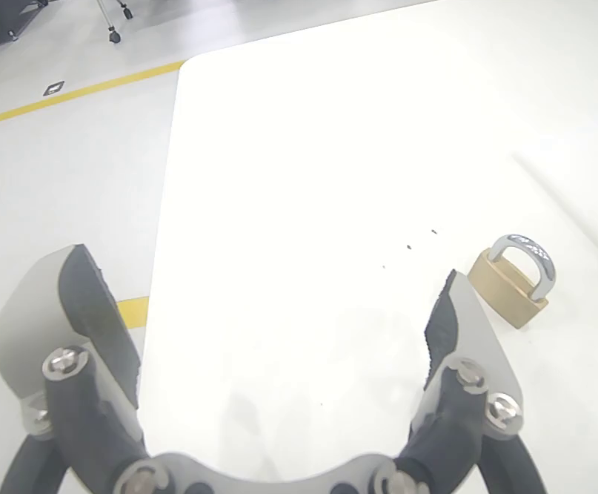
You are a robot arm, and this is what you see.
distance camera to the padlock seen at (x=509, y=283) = 0.210 meters
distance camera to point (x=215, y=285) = 0.274 meters
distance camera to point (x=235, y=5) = 2.336 meters
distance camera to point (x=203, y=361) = 0.241 meters
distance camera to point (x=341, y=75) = 0.397 meters
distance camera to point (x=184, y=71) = 0.457 meters
